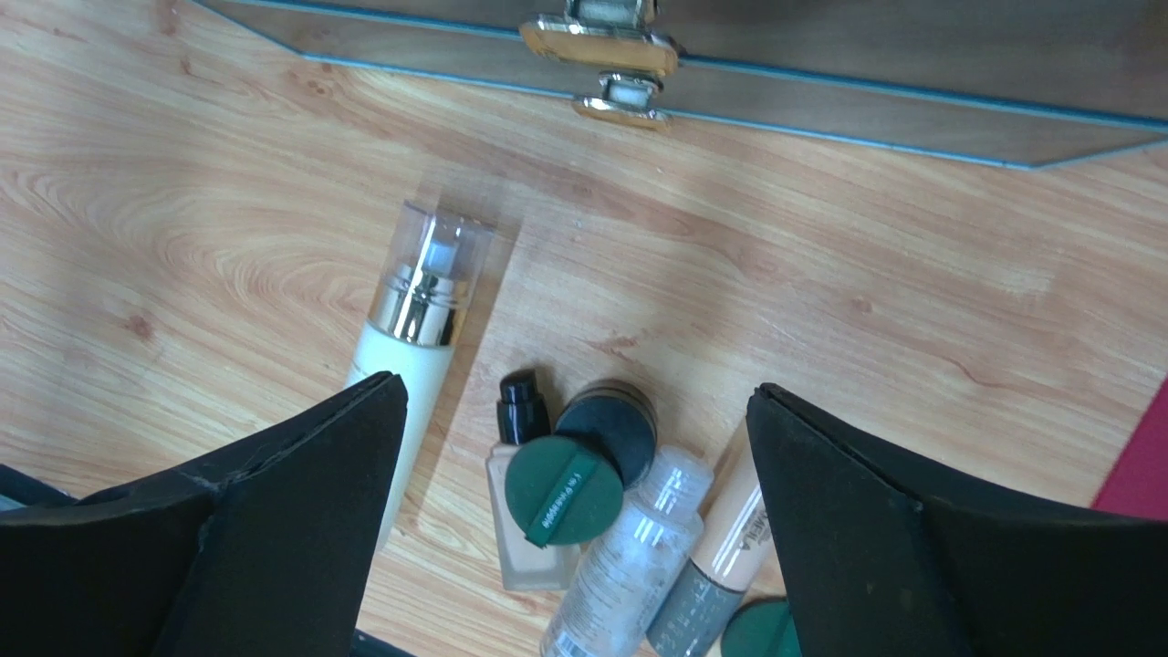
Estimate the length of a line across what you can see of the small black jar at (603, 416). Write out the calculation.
Real size ≈ 4.2 cm
Edges: (575, 395), (654, 456)
Apparent size = sqrt((654 - 575)^2 + (456 - 395)^2) = 100 px
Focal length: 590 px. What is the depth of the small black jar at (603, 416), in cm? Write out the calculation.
Distance = focal length * real size / apparent size = 590 * 4.2 / 100 = 24.8 cm
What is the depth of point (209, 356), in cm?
31.7
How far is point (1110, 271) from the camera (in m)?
0.242
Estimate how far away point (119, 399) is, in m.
0.330
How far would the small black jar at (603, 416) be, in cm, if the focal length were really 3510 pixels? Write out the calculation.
Distance = focal length * real size / apparent size = 3510 * 4.2 / 100 = 147.4 cm
